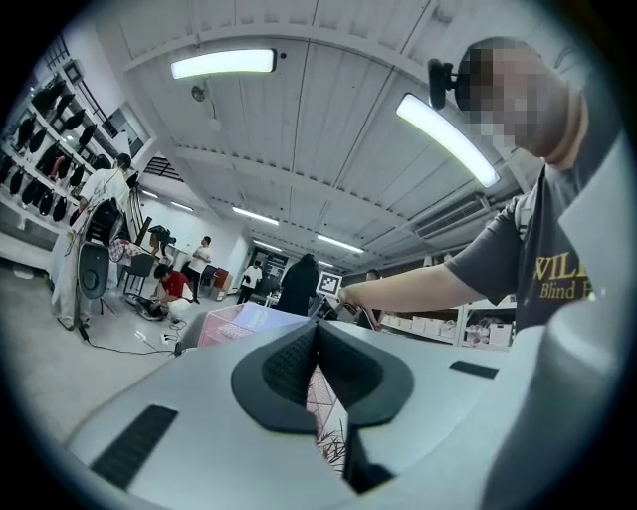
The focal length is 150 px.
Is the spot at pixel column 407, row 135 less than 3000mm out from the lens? Yes
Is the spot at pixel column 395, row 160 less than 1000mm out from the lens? No
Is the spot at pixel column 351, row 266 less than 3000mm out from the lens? No
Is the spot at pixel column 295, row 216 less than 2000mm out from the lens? No
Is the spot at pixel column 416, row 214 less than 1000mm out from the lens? No
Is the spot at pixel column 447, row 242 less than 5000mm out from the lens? Yes
